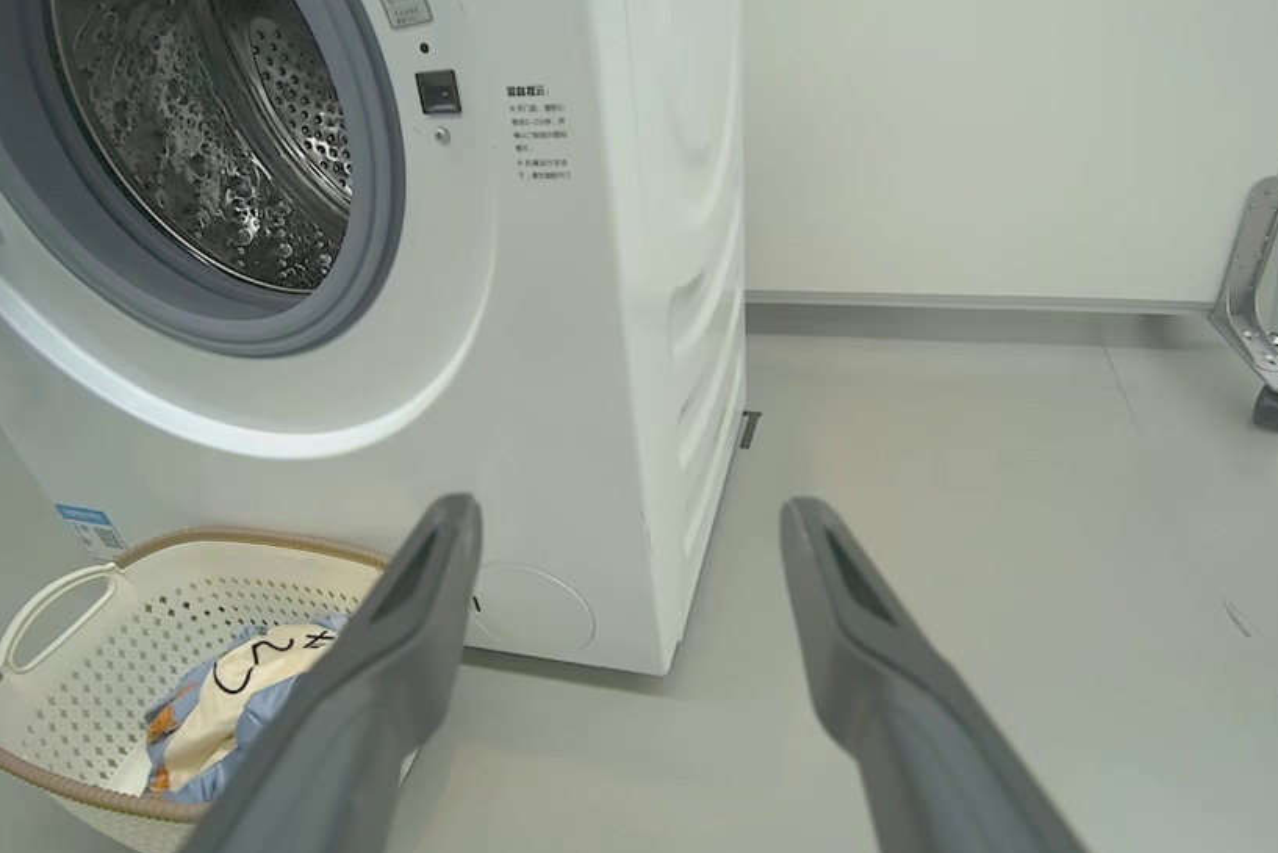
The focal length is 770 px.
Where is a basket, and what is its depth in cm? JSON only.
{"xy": [201, 584], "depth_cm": 64.0}
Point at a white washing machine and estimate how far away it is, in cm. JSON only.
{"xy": [291, 138], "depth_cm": 63.7}
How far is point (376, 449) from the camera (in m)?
0.53
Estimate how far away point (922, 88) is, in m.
0.84
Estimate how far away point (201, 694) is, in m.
0.56
